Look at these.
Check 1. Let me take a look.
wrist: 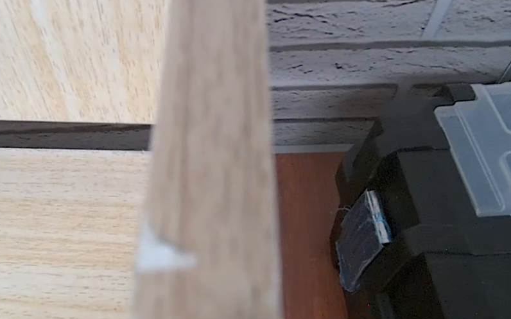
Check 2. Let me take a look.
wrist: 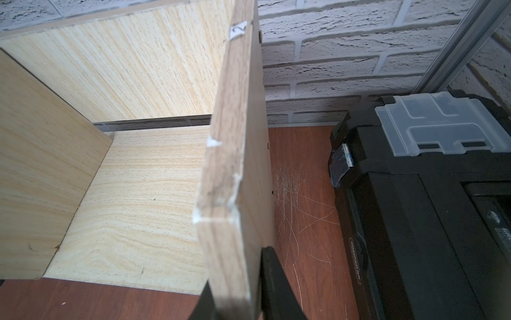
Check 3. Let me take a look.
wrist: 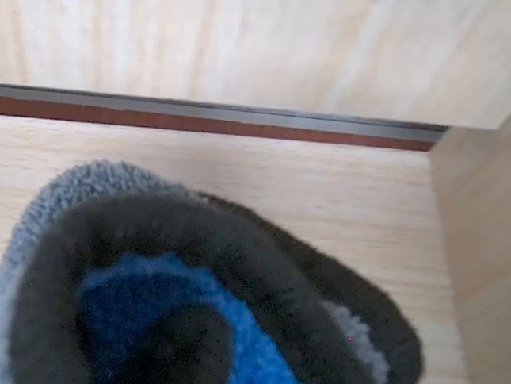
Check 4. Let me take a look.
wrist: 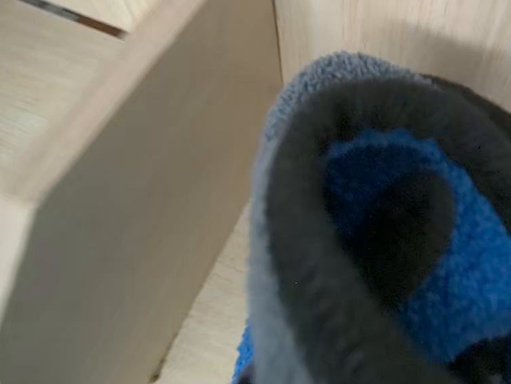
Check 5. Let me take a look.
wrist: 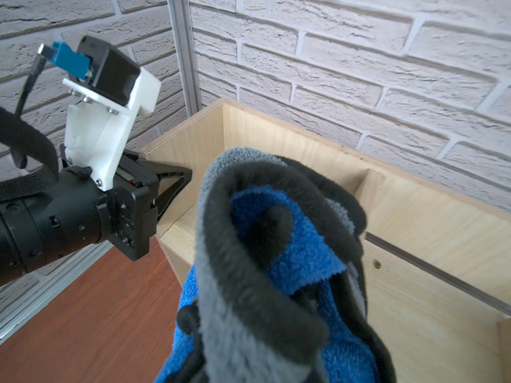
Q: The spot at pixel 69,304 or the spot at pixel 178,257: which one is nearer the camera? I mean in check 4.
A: the spot at pixel 69,304
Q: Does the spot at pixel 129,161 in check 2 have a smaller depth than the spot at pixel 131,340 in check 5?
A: yes
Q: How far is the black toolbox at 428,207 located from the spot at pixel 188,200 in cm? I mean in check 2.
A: 25.2 centimetres
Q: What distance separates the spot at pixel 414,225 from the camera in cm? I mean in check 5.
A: 21.7 centimetres
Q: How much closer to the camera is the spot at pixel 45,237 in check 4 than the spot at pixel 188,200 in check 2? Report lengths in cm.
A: 4.3 centimetres
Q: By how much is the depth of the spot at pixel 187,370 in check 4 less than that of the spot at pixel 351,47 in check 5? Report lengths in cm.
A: 14.8 centimetres
